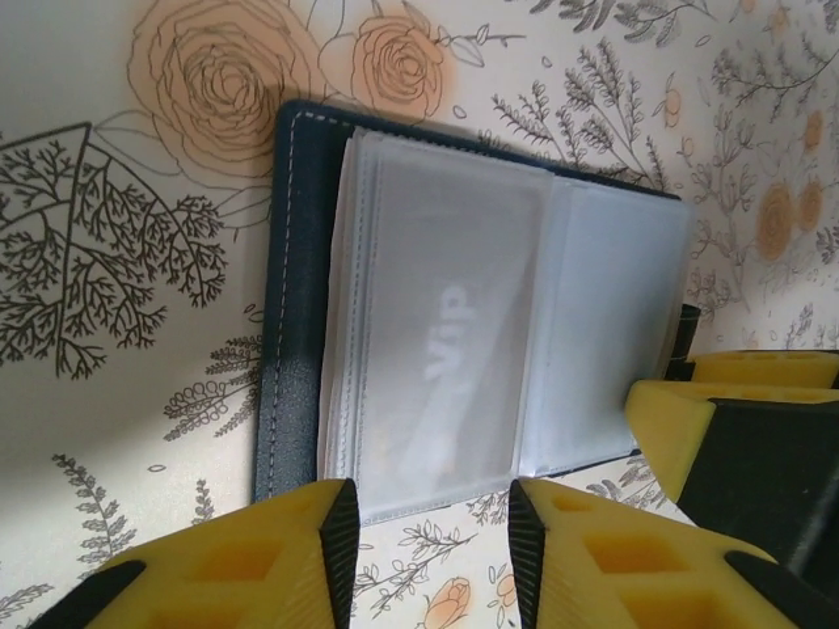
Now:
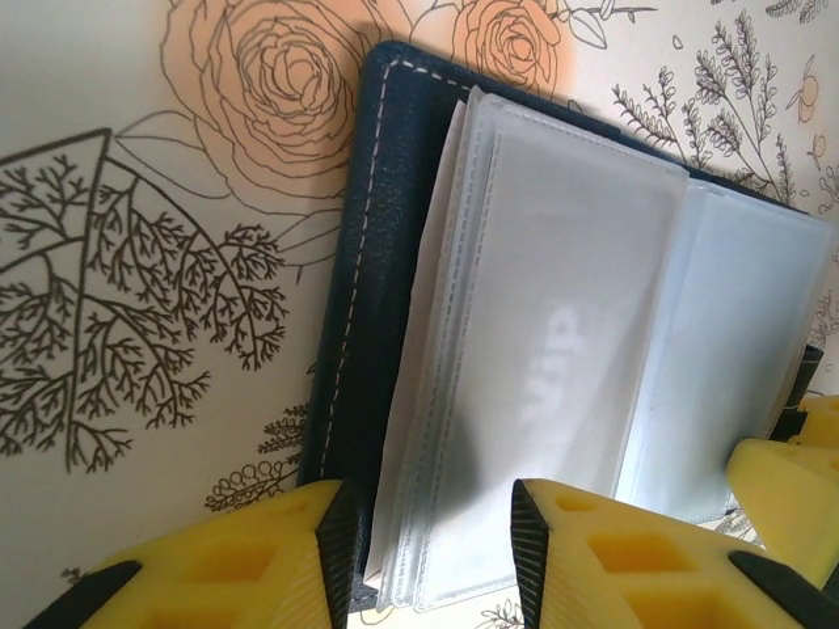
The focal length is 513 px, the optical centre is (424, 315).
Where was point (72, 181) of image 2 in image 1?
[62, 159]
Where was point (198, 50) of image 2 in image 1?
[155, 67]
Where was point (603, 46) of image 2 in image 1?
[481, 64]
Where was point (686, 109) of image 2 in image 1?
[559, 114]
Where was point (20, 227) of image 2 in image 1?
[24, 191]
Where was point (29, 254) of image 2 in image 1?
[30, 211]
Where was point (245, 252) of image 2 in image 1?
[193, 216]
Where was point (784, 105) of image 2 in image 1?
[650, 112]
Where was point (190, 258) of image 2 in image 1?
[150, 219]
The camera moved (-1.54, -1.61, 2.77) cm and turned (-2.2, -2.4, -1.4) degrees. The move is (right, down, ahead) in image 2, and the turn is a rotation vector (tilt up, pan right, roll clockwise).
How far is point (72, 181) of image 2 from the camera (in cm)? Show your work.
Match in image 1: (62, 159)
Lens distortion: small
With the camera's turn undone = (62, 159) rotated by (2.2, 2.4, 1.4) degrees = (93, 133)
Disparity in y = 133 - 181 = -48 px
Pixels from centre = 133 - 315 = -182 px
Depth = (focal length × move down - pixels from centre × move ahead) / disparity = (513 × (-1.61) - (-182) × 2.77) / (-48) = (-825.93 - (-504.14)) / (-48) = -321.79 / (-48) = 6.7 cm
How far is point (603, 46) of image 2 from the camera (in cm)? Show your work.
Match in image 1: (481, 64)
Lens distortion: small
With the camera's turn undone = (481, 64) rotated by (2.2, 2.4, 1.4) degrees = (511, 39)
Disparity in x = 511 - 603 = -92 px
Pixels from centre = 511 - 424 = 87 px
Depth = (focal length × move right - pixels from centre × move ahead) / disparity = (513 × (-1.54) - 87 × 2.77) / (-92) = (-790.02 - 240.99) / (-92) = -1031.01 / (-92) = 11.2 cm
